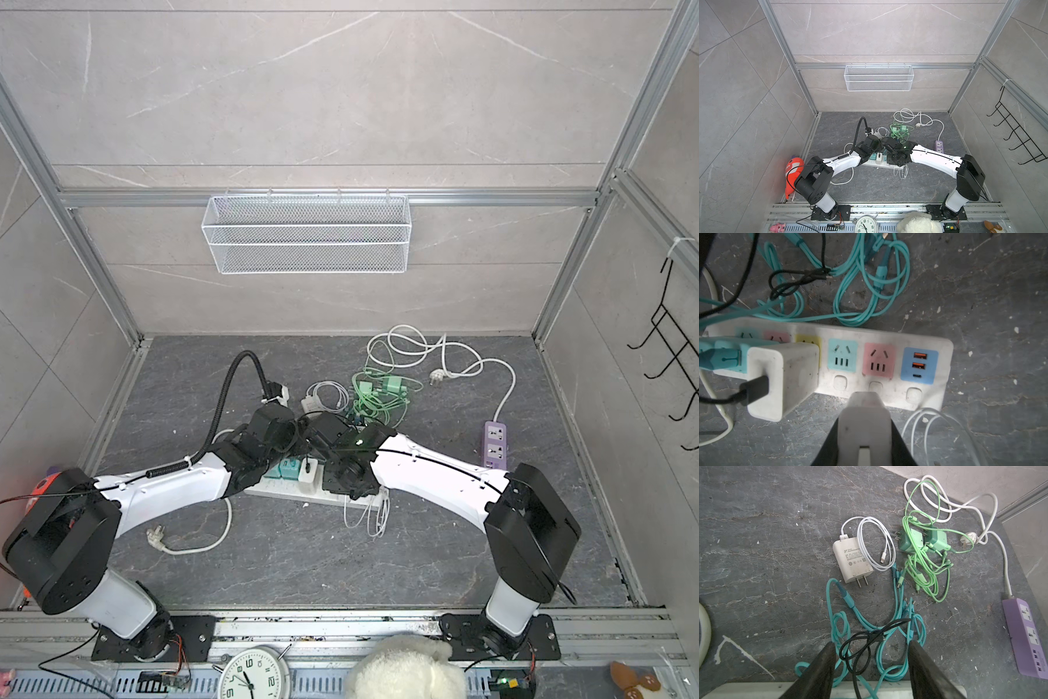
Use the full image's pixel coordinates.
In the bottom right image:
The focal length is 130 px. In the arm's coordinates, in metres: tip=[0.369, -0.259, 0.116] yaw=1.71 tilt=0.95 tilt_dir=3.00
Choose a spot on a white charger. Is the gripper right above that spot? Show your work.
White charger: at (852, 561)
Going straight down, the gripper lands at: (846, 646)
Offset right in the picture ≈ -0.001 m
Offset up in the picture ≈ 0.107 m
Picture right, in the arm's axes = (cos(yaw), sin(yaw)) = (cos(1.71), sin(1.71)) = (-0.139, 0.990)
Picture up, in the arm's axes = (-sin(yaw), cos(yaw)) = (-0.990, -0.139)
Move = offset right × picture right + offset up × picture up = -0.001 × (-0.139, 0.990) + 0.107 × (-0.990, -0.139) = (-0.106, -0.016) m
Goal = tip + move = (0.369, -0.259) + (-0.106, -0.016) = (0.263, -0.275) m
Length of the move = √((-0.106)² + (-0.016)²) = 0.107 m
Lined up (within 0.02 m)? 0.107 ≥ 0.02, so no
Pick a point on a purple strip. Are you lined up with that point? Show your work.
Purple strip: at (1026, 637)
Going straight down, the gripper lands at: (846, 646)
Offset right in the picture ≈ 0.403 m
Offset up in the picture ≈ 0.010 m
Picture right, in the arm's axes = (cos(yaw), sin(yaw)) = (cos(1.71), sin(1.71)) = (-0.139, 0.990)
Picture up, in the arm's axes = (-sin(yaw), cos(yaw)) = (-0.990, -0.139)
Move = offset right × picture right + offset up × picture up = 0.403 × (-0.139, 0.990) + 0.010 × (-0.990, -0.139) = (-0.066, 0.398) m
Goal = tip + move = (0.369, -0.259) + (-0.066, 0.398) = (0.303, 0.139) m
Length of the move = √((-0.066)² + 0.398²) = 0.403 m
Lined up (within 0.02 m)? 0.403 ≥ 0.02, so no
